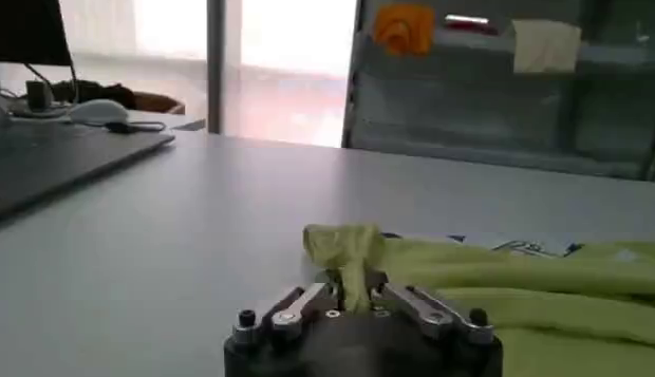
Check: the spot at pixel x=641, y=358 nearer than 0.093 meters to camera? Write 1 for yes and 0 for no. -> 0
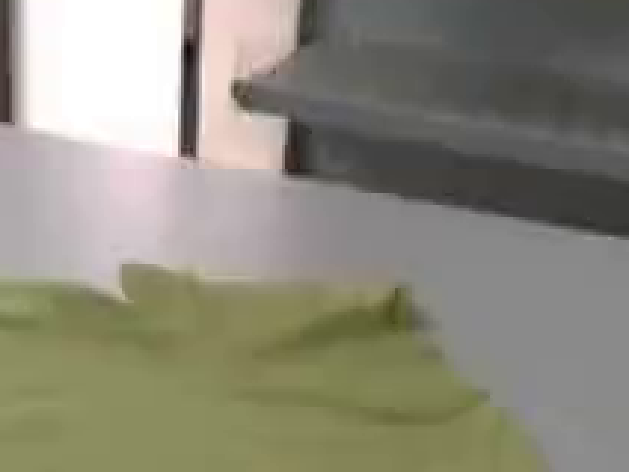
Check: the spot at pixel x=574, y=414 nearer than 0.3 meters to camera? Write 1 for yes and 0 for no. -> 0
